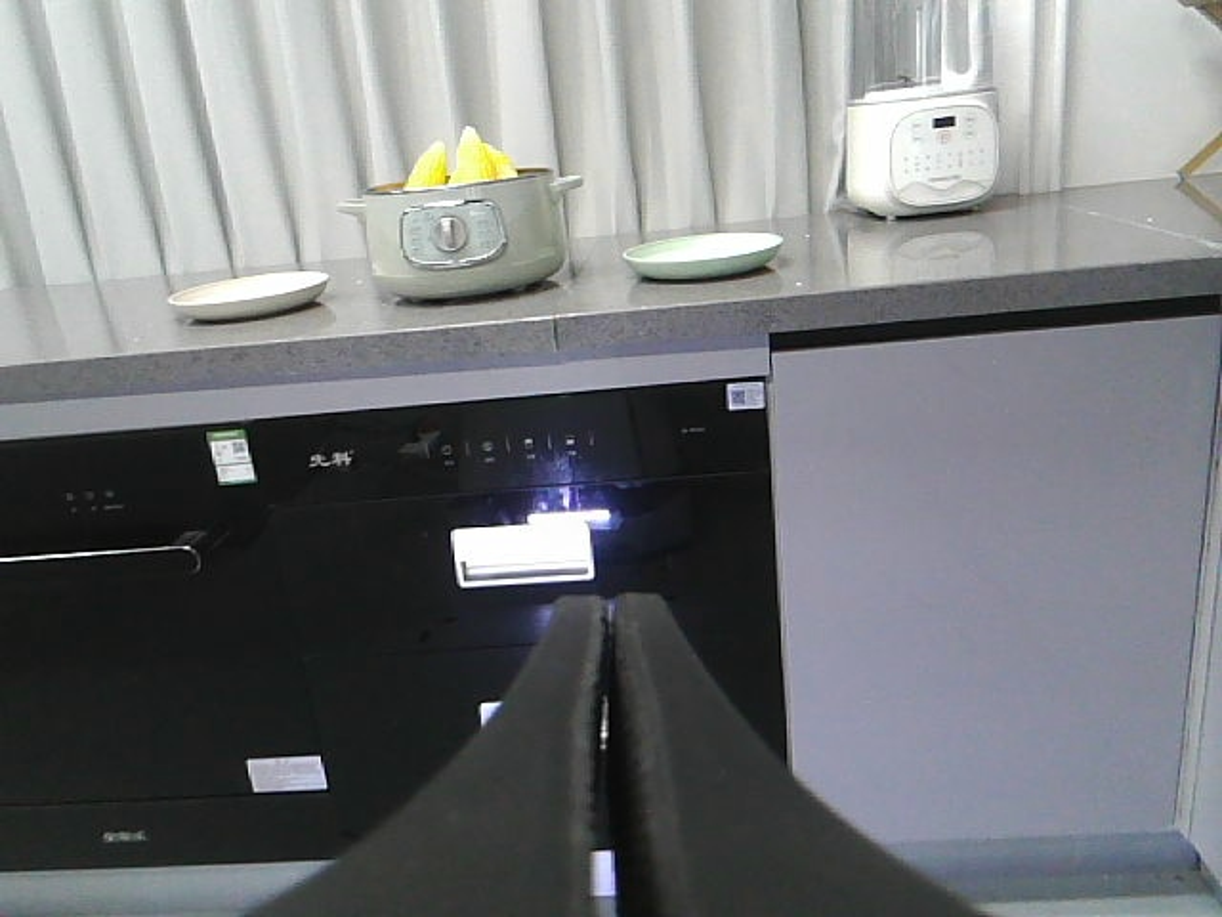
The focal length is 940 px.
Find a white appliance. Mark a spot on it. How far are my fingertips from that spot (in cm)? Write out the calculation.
Where the fingertips would meet: pixel (611, 667), depth ≈ 12.0 cm
White appliance: pixel (923, 144), depth ≈ 133.4 cm
Ahead = object depth - fingertip depth = 133.4 - 12.0 = 121.4 cm
Right of the fingertips ≈ 43.7 cm
Down from the fingertips ≈ -43.3 cm
Distance = sqrt(ahead^2 + right^2 + down^2) = sqrt(121.4^2 + 43.7^2 + (-43.3)^2) = 136.1 cm
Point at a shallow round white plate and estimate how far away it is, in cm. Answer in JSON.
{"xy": [260, 295], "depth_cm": 116.0}
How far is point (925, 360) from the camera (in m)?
1.006
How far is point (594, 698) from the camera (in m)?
0.091
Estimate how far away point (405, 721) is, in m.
1.201
